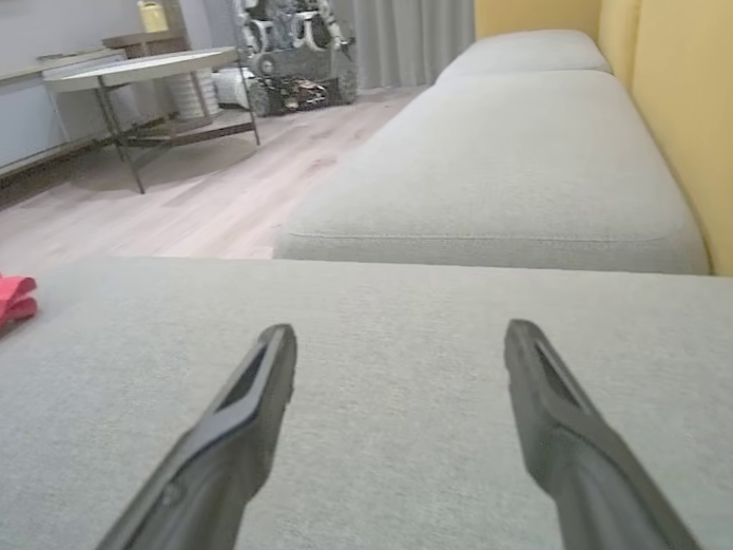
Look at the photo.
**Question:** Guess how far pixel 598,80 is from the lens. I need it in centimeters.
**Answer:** I'd say 127.0 cm.

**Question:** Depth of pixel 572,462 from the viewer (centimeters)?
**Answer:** Its depth is about 7.4 cm.

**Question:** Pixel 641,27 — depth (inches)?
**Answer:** Somewhere near 50.8 in.

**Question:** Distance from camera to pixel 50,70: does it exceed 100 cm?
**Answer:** yep

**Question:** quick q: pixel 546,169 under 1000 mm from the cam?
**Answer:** yep

